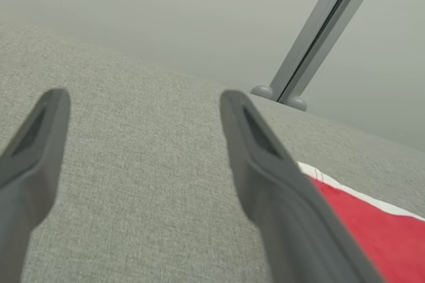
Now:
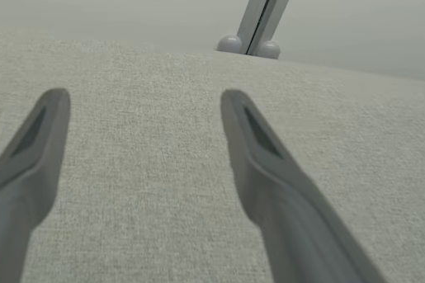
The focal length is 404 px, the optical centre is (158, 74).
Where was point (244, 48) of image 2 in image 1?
[275, 97]
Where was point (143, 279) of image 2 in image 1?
[190, 239]
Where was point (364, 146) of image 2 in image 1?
[367, 190]
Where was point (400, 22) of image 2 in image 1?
[422, 101]
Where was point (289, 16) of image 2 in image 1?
[320, 78]
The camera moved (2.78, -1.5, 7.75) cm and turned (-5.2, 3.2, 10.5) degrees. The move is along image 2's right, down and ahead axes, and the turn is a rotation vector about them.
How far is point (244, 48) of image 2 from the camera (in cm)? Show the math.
In image 1: (275, 97)
Lens distortion: small
With the camera's turn undone = (275, 97) rotated by (5.2, -3.2, -10.5) degrees = (250, 41)
Shift in y = 41 - 48 = -7 px, too small to triangulate
Depth ≈ 68.5 cm
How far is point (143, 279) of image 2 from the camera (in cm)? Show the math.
In image 1: (190, 239)
Lens distortion: small
With the camera's turn undone = (190, 239) rotated by (5.2, -3.2, -10.5) degrees = (192, 191)
Shift in y = 191 - 279 = -88 px
Pixels from centre = 191 - 74 = 117 px
Depth = (focal length × move down - pixels from centre × move ahead) / shift = (404 × (-1.5) - 117 × 7.75) / (-88) = (-606 - 906.75) / (-88) = -1512.75 / (-88) = 17.2 cm
